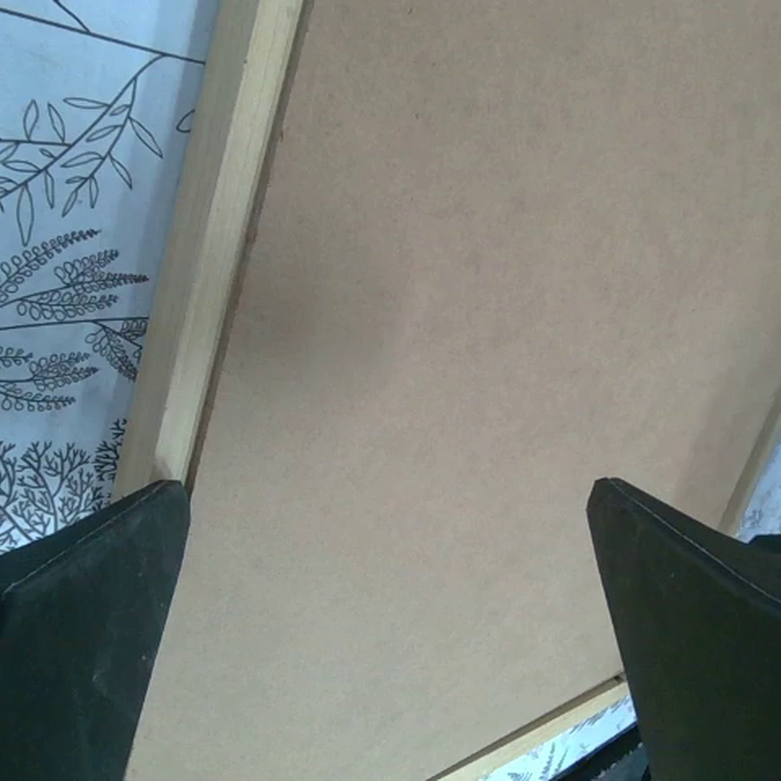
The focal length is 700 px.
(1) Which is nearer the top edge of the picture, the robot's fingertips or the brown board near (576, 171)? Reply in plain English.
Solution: The brown board near (576, 171) is nearer the top of the picture than the robot's fingertips.
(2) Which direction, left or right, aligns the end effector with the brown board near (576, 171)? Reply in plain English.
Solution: Right, as far as I can tell.
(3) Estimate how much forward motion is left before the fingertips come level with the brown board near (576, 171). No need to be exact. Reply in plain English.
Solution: Roughly 11 centimeters.
